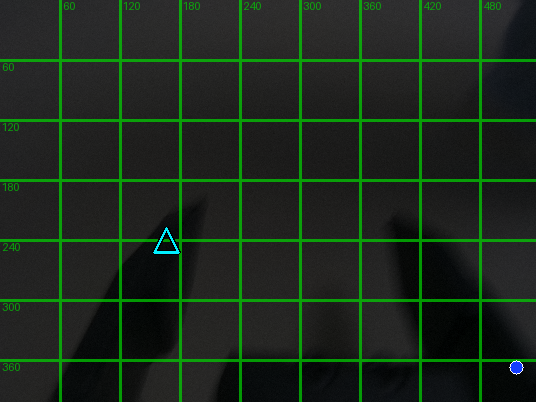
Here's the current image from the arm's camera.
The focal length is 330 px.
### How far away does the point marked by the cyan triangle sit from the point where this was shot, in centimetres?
9.4

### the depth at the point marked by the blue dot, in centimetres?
6.9

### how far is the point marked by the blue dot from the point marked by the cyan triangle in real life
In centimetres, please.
8.8

